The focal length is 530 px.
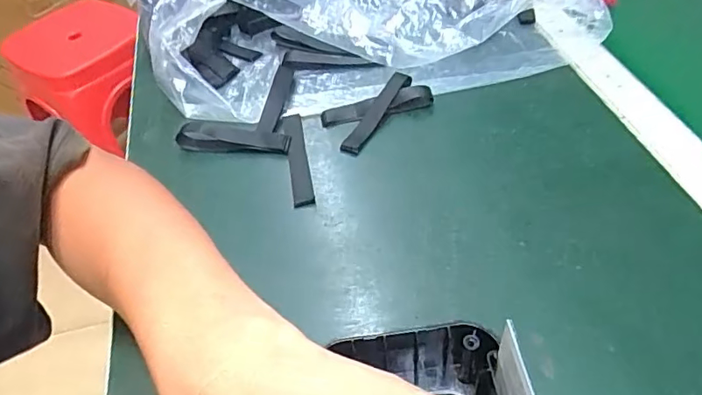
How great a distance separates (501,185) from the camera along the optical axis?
1.272 feet

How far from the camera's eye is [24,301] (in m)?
0.28

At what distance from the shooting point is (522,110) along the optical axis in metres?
0.44

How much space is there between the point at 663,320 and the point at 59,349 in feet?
4.11

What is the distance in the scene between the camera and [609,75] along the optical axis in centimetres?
46.0

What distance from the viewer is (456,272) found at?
34.5 centimetres

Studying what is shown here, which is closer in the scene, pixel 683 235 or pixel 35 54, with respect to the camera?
pixel 683 235

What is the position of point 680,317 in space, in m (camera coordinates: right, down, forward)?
(0.193, 0.070, 0.308)

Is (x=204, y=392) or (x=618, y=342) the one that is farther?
(x=618, y=342)

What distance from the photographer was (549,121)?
1.414 ft

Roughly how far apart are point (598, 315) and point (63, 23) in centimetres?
132.4

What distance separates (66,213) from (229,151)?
0.18 m

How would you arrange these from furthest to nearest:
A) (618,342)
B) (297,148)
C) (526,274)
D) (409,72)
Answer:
(409,72), (297,148), (526,274), (618,342)

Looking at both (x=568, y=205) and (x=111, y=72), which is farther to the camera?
(x=111, y=72)

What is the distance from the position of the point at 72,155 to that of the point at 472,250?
25.2cm

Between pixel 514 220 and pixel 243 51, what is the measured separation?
1.081 feet

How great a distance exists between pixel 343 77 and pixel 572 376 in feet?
1.06

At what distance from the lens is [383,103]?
459mm

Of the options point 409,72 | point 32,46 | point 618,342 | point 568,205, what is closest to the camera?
point 618,342

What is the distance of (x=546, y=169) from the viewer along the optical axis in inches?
15.75

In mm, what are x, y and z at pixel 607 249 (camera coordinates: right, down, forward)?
(168, 34, 345)

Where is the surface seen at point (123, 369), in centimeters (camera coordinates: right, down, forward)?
(-13.9, 10.5, 32.3)

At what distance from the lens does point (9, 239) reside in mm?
266
